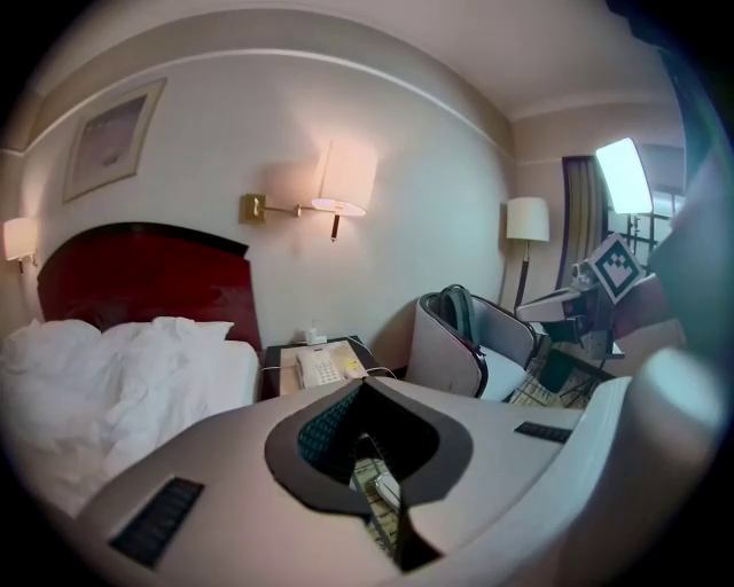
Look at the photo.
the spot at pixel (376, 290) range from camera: 103cm
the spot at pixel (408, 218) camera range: 100cm
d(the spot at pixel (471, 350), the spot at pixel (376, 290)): 60cm
